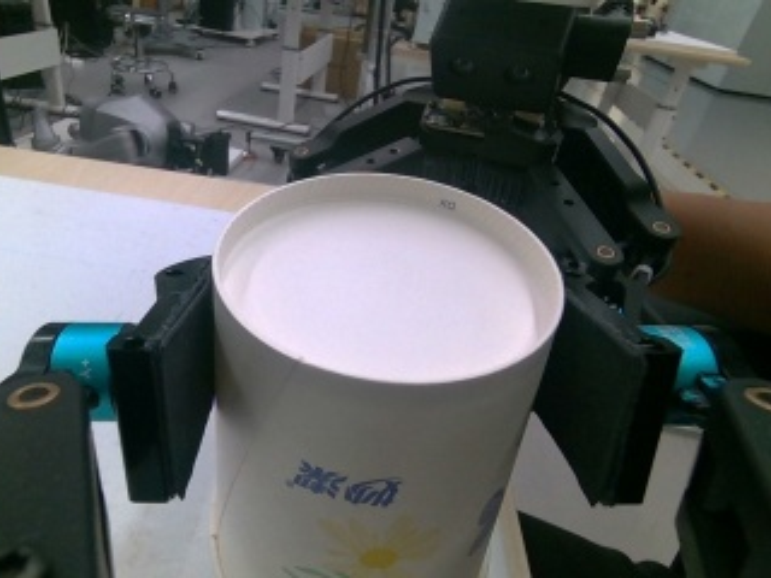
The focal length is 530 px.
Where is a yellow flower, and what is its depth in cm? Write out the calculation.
Pixel: (372, 555)
Endpoints: (331, 547), (437, 547)
Size in pixels = 437 − 331 = 106 px
True size ≈ 1.8 cm
Depth = focal length × true size / size in pixels = 530 × 1.8 / 106 = 9.0 cm
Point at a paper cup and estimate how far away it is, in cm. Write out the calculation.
Pixel: (389, 282)
Endpoints: (218, 375), (538, 375)
Size in pixels = 538 − 218 = 320 px
True size ≈ 5.1 cm
Depth = focal length × true size / size in pixels = 530 × 5.1 / 320 = 8.4 cm
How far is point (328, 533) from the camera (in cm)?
8.4
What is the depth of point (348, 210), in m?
0.107
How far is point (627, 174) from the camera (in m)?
0.169
